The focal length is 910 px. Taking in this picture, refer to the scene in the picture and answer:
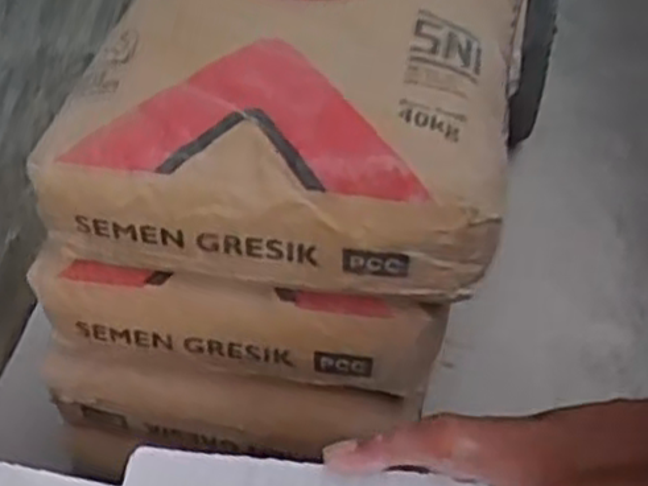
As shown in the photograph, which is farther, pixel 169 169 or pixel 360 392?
pixel 360 392

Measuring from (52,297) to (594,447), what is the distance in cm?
48.8

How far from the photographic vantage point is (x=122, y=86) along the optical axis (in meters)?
0.760

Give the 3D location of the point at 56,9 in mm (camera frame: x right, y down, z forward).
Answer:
(-359, -312, 1190)

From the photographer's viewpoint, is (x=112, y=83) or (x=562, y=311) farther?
(x=562, y=311)

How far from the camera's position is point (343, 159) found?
0.669 meters

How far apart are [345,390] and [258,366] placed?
80mm

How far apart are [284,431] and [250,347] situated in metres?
0.106

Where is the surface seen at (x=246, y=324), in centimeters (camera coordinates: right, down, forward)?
(-6.6, 6.9, 77.0)

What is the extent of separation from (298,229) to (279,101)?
0.102 meters

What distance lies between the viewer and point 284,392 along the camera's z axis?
811mm

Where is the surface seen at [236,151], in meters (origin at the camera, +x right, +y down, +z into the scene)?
(-0.065, -0.069, 0.675)

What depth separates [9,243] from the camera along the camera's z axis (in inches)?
47.15

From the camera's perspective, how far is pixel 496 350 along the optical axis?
1885 millimetres

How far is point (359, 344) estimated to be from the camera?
0.768 metres

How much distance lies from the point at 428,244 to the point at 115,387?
14.06 inches

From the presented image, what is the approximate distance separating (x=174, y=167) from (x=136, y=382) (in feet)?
0.823

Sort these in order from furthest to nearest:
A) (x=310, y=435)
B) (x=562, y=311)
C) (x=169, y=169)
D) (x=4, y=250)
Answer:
(x=562, y=311) > (x=4, y=250) > (x=310, y=435) > (x=169, y=169)

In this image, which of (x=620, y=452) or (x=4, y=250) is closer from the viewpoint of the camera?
(x=620, y=452)

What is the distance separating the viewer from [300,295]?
2.451 feet

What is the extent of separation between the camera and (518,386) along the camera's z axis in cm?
191.9

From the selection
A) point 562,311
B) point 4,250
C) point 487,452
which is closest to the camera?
point 487,452

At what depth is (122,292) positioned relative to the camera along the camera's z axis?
0.774 meters
